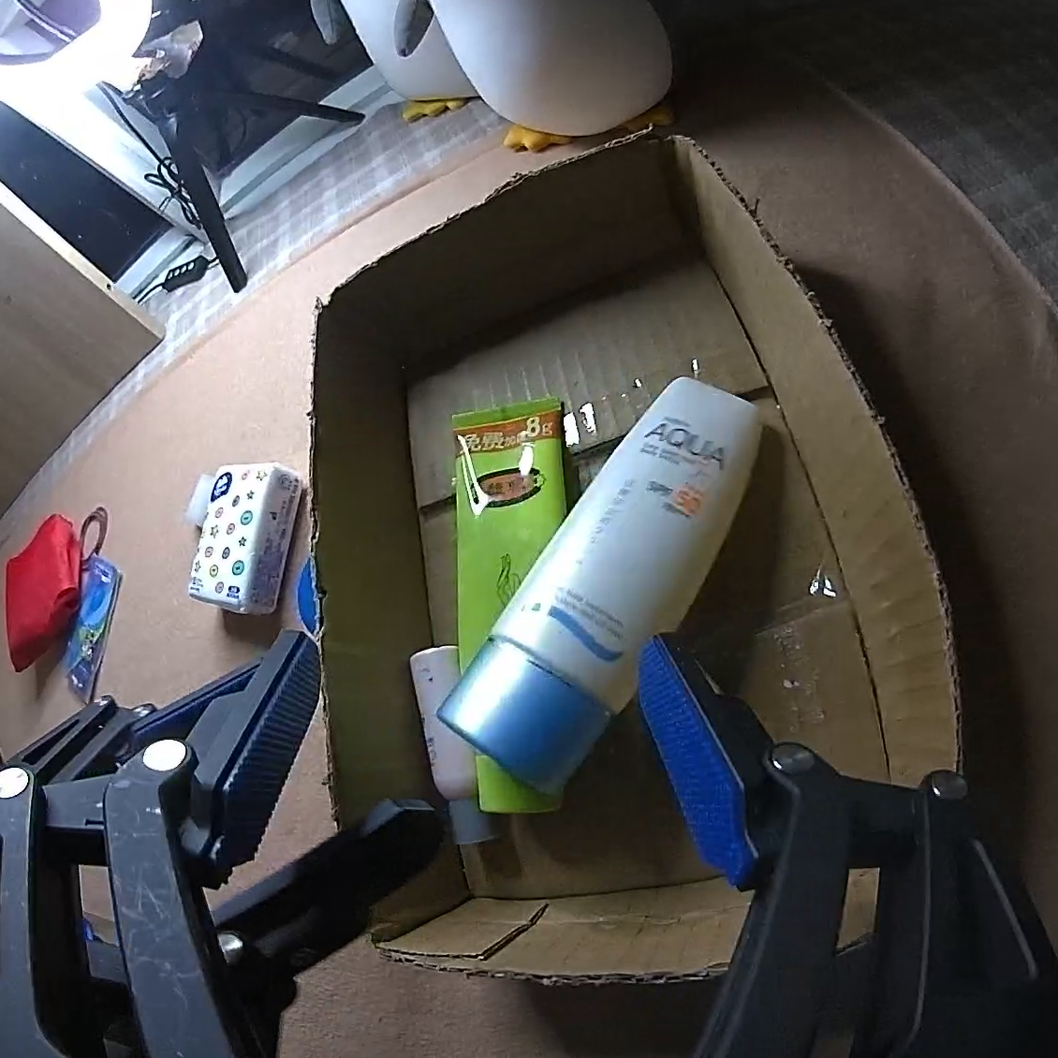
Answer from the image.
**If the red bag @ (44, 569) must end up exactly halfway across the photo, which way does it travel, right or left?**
right

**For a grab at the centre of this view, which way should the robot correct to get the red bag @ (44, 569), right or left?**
left

